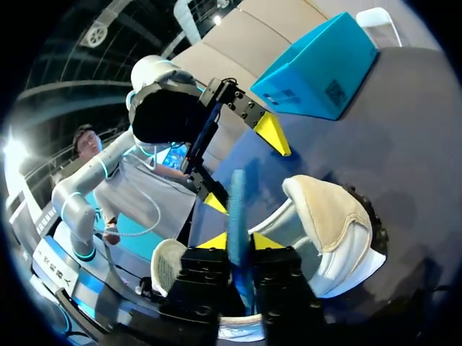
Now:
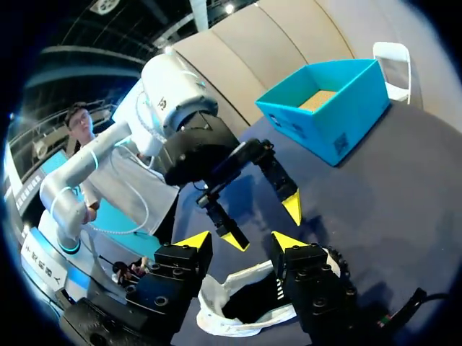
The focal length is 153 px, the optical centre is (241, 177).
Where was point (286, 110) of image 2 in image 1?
[271, 78]
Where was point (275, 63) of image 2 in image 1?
[270, 59]
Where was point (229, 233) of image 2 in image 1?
[211, 195]
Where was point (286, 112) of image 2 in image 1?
[272, 80]
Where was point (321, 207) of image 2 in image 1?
[330, 163]
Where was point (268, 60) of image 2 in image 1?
[262, 58]
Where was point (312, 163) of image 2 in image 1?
[313, 125]
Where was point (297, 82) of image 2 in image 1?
[286, 62]
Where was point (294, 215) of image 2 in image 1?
[275, 143]
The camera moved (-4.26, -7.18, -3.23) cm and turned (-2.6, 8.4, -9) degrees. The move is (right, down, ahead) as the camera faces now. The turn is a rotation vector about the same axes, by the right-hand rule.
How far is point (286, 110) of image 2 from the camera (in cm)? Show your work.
Same point in image 1: (271, 78)
Lens distortion: too large to triangulate
Depth by eye ≈ 31.7 cm
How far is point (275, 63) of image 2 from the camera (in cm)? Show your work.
Same point in image 1: (270, 59)
Lens distortion: too large to triangulate
Depth by eye ≈ 166.3 cm
